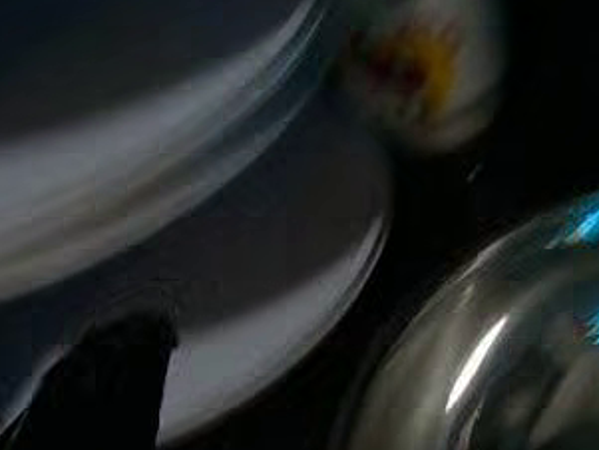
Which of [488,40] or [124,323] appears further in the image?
[488,40]

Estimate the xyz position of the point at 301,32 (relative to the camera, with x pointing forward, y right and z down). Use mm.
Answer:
(280, 1, -66)

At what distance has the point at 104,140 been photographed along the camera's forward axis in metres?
0.26

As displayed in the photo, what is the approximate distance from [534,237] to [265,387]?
0.425 feet

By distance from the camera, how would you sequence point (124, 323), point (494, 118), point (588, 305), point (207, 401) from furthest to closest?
point (494, 118) > point (207, 401) > point (588, 305) > point (124, 323)

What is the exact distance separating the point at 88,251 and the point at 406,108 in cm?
17.9

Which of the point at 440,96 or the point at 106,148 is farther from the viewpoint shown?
the point at 440,96

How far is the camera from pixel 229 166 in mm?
262

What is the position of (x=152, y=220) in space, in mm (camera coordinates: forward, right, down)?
(255, -45, -2)

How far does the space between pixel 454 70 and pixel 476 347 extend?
179 millimetres

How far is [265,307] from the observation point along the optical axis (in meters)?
0.32

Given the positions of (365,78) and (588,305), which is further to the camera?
(365,78)

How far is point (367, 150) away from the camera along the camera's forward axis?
1.201 feet

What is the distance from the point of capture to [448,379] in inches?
8.48

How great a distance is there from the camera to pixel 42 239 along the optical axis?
0.25 metres

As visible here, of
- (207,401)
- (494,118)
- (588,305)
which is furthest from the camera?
(494,118)

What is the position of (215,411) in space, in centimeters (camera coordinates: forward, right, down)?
(30.5, -3.1, 7.0)

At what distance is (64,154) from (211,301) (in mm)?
93

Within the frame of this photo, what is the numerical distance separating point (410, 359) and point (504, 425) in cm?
3.0

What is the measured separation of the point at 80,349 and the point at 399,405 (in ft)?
0.44

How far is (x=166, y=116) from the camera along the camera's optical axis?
0.26 meters

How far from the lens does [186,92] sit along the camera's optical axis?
0.876ft

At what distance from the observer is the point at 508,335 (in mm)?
220
